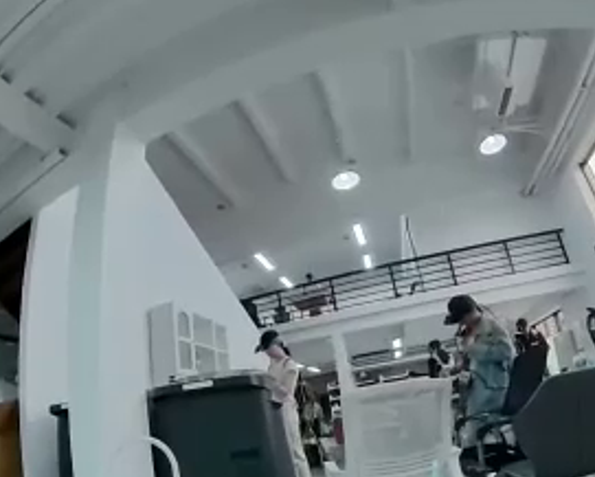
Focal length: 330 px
The camera depth at the point at (431, 141) is 6.16 m.
Relative to the camera, the point at (290, 135) sits at a depth of 5.97 m.
The segment joining the point at (380, 69) and the point at (290, 135) has a length of 1.82 m.
The distance from the point at (431, 141) to the point at (25, 460) is 7.00 m.
